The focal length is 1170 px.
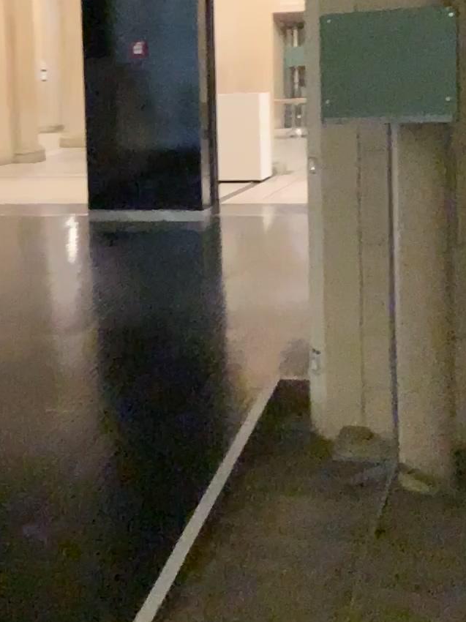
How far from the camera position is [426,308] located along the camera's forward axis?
14.7 feet

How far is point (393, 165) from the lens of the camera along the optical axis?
4380 millimetres

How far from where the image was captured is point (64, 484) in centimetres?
434

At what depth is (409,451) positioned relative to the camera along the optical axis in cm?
463

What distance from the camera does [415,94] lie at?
4135mm

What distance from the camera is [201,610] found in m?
3.60

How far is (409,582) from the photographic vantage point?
3.77 m
